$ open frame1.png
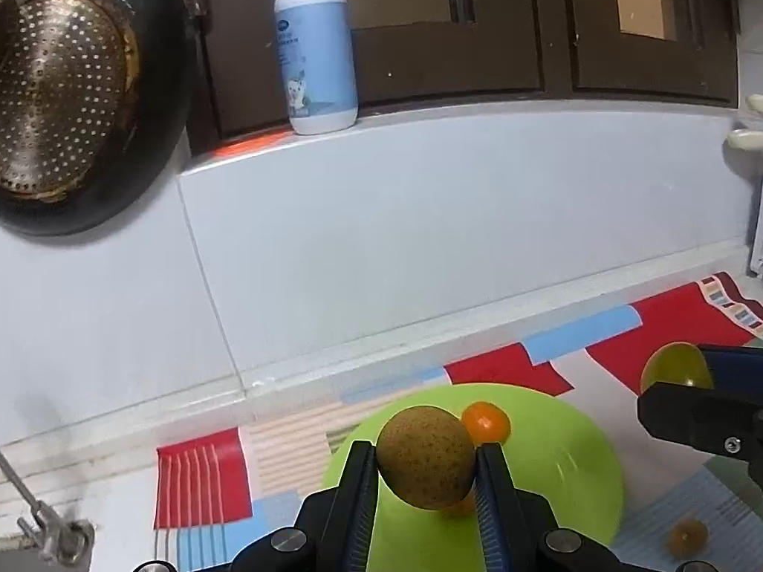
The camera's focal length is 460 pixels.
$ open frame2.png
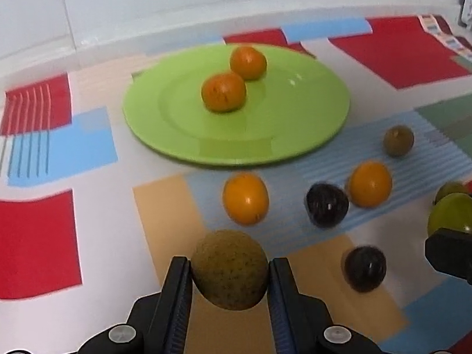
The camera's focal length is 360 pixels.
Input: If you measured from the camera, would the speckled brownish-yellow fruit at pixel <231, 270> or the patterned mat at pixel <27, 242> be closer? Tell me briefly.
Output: It looks like the speckled brownish-yellow fruit is nearer.
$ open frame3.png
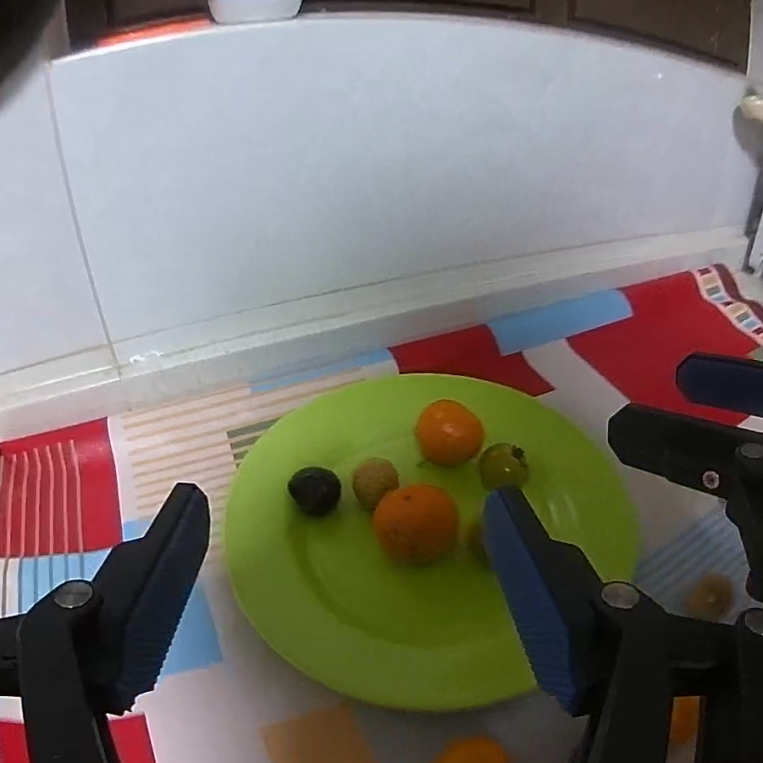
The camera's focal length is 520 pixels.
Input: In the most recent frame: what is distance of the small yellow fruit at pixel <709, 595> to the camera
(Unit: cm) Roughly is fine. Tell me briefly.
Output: 19 cm from the camera.
